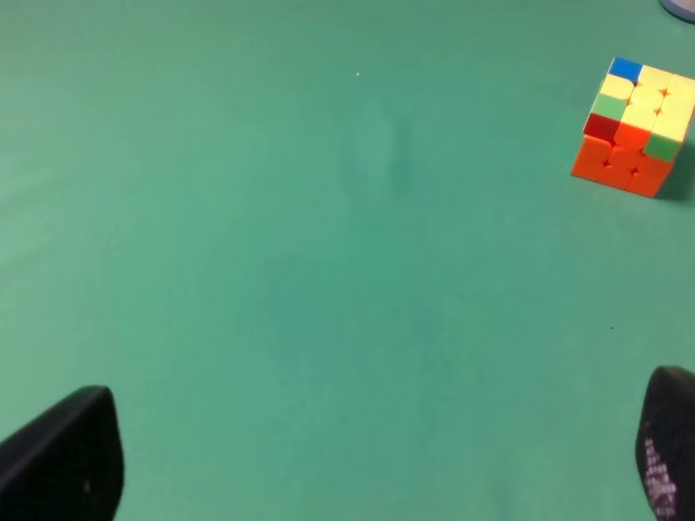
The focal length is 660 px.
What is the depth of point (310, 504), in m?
0.345
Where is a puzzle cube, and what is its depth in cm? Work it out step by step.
Location: (637, 122)
Edge pixels: (618, 187), (654, 68)
Apparent size = √((654 − 618)² + (187 − 68)²) = 124 px
Real size ≈ 7.2 cm
Depth = focal length × real size / apparent size = 660 × 7.2 / 124 = 38.3 cm
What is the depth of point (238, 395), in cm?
37.4
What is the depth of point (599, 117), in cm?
38.0
